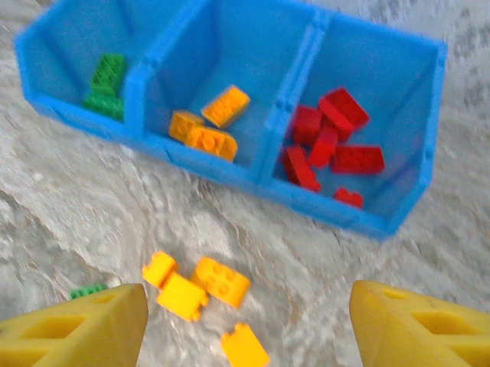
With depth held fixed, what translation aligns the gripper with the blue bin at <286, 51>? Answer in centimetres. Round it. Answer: right by 6, then up by 6
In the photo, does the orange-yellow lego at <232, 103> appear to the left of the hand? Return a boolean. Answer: True
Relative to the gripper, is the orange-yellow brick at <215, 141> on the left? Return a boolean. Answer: True
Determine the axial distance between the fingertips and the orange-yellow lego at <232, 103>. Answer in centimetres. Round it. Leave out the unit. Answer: 35
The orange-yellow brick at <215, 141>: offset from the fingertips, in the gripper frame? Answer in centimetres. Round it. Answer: left by 4, then down by 4, then forward by 28
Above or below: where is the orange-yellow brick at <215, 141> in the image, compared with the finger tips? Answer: Above
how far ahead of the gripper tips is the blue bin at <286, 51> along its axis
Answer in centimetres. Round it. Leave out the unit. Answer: 39
